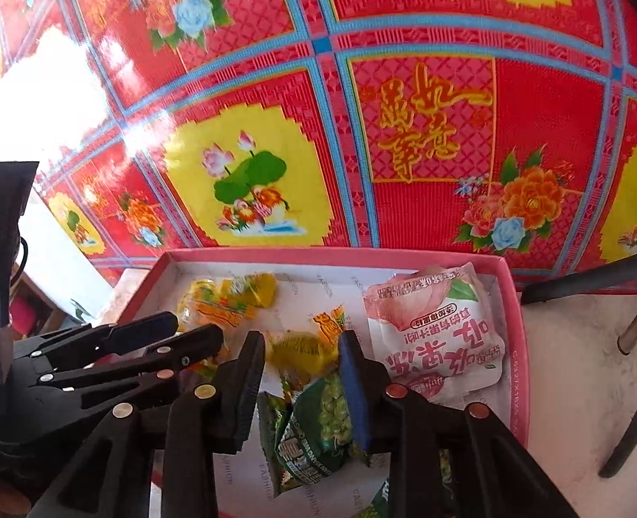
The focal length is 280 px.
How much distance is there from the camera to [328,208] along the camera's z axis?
0.164 metres

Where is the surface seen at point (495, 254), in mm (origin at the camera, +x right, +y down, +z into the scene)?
(112, -4, 151)

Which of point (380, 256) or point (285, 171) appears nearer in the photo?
point (285, 171)

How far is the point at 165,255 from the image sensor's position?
23.6cm

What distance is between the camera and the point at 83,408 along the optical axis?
0.061m

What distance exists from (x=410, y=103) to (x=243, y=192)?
11.4 centimetres

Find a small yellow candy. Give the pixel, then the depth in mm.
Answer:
(298,350), 143 mm

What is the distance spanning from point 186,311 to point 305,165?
13.4 cm

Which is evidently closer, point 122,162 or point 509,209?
point 509,209

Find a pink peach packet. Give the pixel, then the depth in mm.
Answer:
[439,339], 125 mm

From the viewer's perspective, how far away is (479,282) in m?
0.138

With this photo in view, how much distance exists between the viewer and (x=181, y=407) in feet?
0.216

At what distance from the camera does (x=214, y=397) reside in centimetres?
7.2

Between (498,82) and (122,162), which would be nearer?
(498,82)

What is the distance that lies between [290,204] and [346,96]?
0.250ft

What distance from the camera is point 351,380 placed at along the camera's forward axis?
0.295ft

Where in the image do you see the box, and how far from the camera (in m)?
(516,325), 0.117 m

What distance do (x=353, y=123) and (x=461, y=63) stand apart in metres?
0.060

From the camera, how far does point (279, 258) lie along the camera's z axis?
20.5cm

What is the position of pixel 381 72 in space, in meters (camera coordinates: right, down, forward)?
(0.028, -0.080, 0.098)
